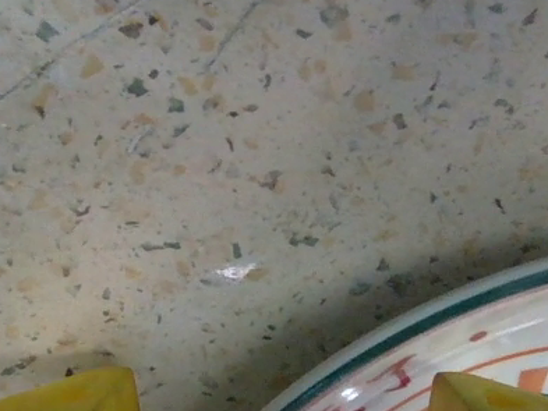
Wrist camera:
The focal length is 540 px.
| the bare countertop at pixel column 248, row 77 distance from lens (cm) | 8.0 |
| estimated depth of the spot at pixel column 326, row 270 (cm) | 9.7 |
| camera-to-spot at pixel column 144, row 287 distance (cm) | 9.2 |
